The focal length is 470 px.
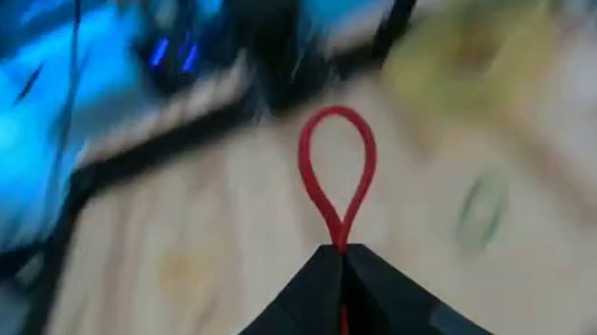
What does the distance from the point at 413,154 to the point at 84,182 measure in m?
0.500

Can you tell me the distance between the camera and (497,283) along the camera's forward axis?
364mm

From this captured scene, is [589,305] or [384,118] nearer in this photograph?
[589,305]

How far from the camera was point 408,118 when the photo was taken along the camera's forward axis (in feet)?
1.823

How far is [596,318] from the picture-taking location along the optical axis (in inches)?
12.48

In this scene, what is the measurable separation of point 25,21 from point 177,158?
357.5 centimetres

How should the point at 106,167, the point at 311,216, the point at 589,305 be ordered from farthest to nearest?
the point at 106,167 > the point at 311,216 > the point at 589,305

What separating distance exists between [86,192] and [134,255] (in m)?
0.203

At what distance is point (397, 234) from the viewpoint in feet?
1.439

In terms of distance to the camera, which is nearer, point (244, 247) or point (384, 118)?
point (244, 247)

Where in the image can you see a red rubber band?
(336,168)

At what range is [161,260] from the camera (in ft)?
1.781

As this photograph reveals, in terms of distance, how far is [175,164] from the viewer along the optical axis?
0.687m

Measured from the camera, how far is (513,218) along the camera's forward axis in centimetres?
40.2

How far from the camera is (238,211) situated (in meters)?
0.553

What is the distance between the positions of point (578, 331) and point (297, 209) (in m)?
0.288

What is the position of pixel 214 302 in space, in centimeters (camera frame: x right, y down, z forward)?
(-8.4, 13.5, 46.5)

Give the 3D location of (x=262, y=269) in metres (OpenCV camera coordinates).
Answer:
(-0.037, 0.103, 0.472)
